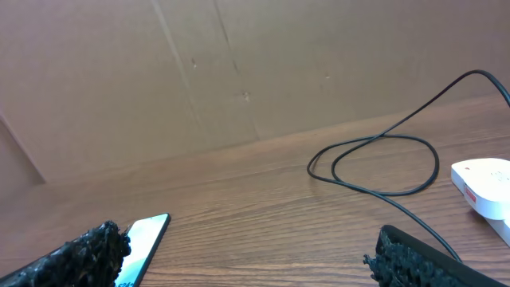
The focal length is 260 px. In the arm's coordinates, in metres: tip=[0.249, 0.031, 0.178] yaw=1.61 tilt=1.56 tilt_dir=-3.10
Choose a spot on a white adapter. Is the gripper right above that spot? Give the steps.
White adapter: at (480, 175)
Going straight down, the gripper lands: below the picture
Offset right in the picture ≈ 0.215 m
Offset up in the picture ≈ 0.172 m
Picture right, in the arm's axes = (cos(yaw), sin(yaw)) = (cos(1.61), sin(1.61)) = (-0.039, 0.999)
Picture up, in the arm's axes = (-sin(yaw), cos(yaw)) = (-0.999, -0.039)
Move = offset right × picture right + offset up × picture up = 0.215 × (-0.039, 0.999) + 0.172 × (-0.999, -0.039) = (-0.180, 0.208) m
Target = tip + move = (0.249, 0.031) + (-0.180, 0.208) = (0.069, 0.239) m
Distance to move = √((-0.180)² + 0.208²) = 0.275 m
Lined up (within 0.02 m)? 0.275 ≥ 0.02, so no
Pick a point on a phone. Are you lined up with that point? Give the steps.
Phone: at (147, 229)
Going straight down, the gripper lands: below the picture
Offset right in the picture ≈ -0.251 m
Offset up in the picture ≈ 0.267 m
Picture right, in the arm's axes = (cos(yaw), sin(yaw)) = (cos(1.61), sin(1.61)) = (-0.039, 0.999)
Picture up, in the arm's axes = (-sin(yaw), cos(yaw)) = (-0.999, -0.039)
Move = offset right × picture right + offset up × picture up = -0.251 × (-0.039, 0.999) + 0.267 × (-0.999, -0.039) = (-0.257, -0.261) m
Target = tip + move = (0.249, 0.031) + (-0.257, -0.261) = (-0.008, -0.230) m
Distance to move = √((-0.257)² + (-0.261)²) = 0.366 m
Lined up (within 0.02 m)? 0.366 ≥ 0.02, so no
